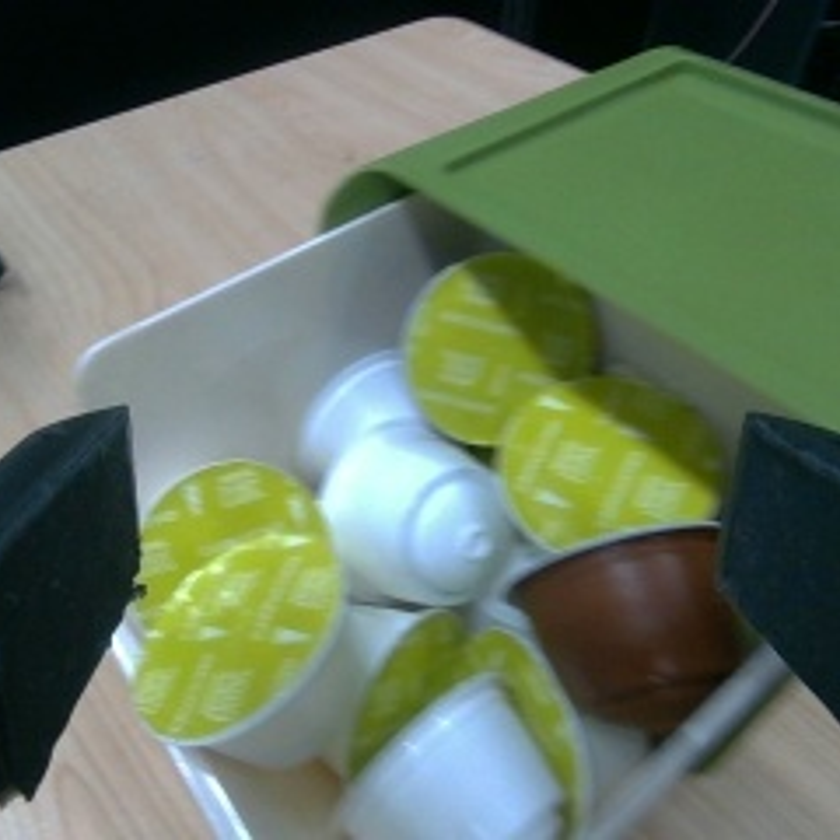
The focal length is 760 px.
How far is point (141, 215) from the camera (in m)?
0.419
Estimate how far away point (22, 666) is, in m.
0.066
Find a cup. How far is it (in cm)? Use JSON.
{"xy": [407, 498], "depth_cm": 18.8}
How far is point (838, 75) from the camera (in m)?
1.423
